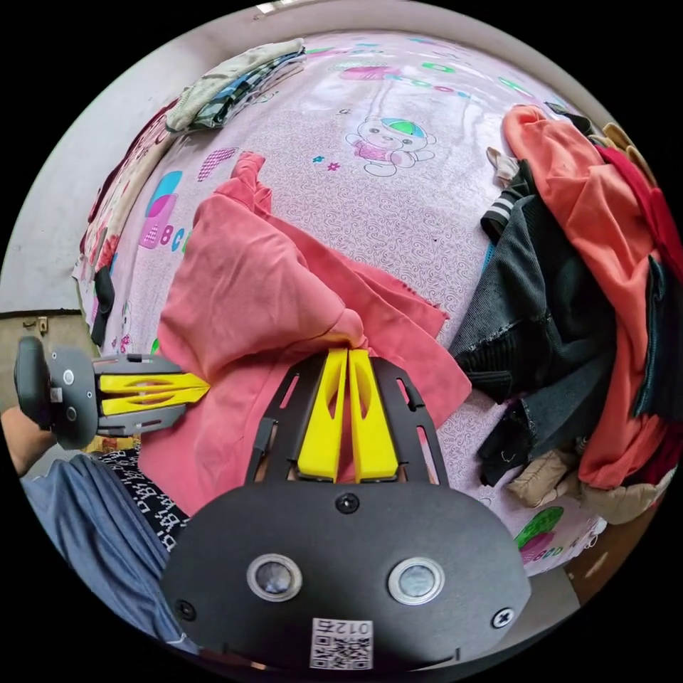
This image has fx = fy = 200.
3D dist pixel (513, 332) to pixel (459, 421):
12.3 cm.
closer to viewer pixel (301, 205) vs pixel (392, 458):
Pixel (392, 458).
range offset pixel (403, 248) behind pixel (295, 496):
17.1 cm.
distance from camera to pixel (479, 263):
20.0 cm.
